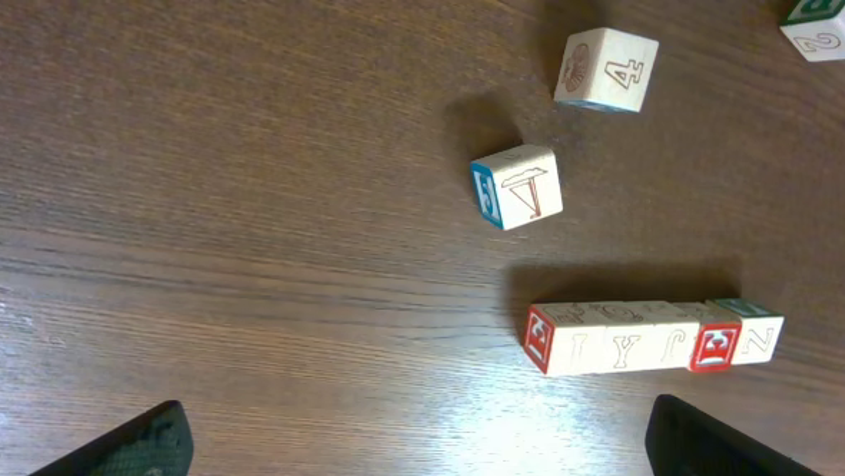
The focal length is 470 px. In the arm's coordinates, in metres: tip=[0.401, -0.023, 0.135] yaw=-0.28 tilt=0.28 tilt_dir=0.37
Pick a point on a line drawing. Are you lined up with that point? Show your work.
Line drawing: pixel (522, 181)
Going straight down, the gripper lands at: (355, 245)
Offset right in the image ~ 0.071 m
Offset up in the image ~ 0.034 m
Image right, in the arm's axes = (cos(yaw), sin(yaw)) = (cos(-0.28), sin(-0.28)) = (0.961, -0.276)
Image up, in the arm's axes = (-sin(yaw), cos(yaw)) = (0.276, 0.961)
Move = offset right * image right + offset up * image up = 0.071 * (0.961, -0.276) + 0.034 * (0.276, 0.961) = (0.078, 0.013) m
New position = tip + move = (0.401, -0.023) + (0.078, 0.013) = (0.479, -0.010) m
Distance to move = sqrt(0.078**2 + 0.013**2) = 0.079 m
Lined up (within 0.02 m)? 0.079 >= 0.02, so no
